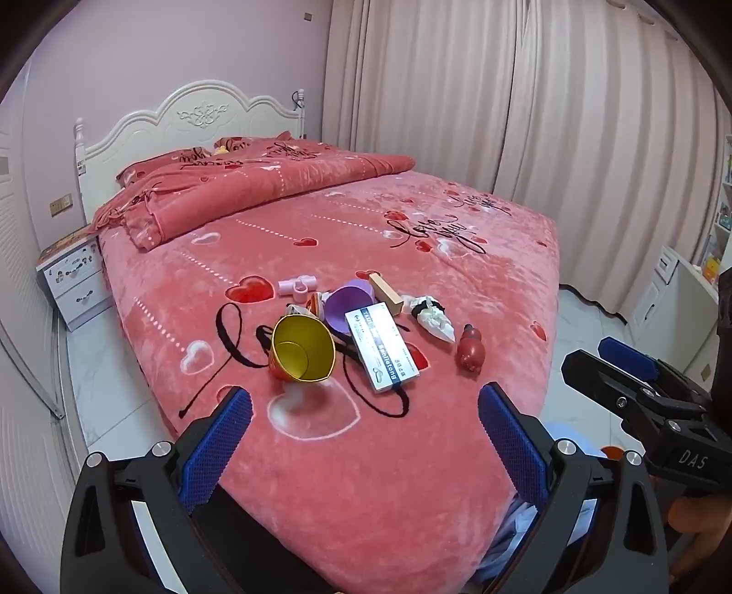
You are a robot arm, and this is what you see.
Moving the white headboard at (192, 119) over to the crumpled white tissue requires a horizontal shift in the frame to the right.
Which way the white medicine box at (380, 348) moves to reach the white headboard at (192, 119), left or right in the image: left.
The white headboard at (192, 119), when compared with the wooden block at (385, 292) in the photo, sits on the left.
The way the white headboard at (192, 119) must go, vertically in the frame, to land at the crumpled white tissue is down.
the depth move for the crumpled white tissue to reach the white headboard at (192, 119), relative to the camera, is farther
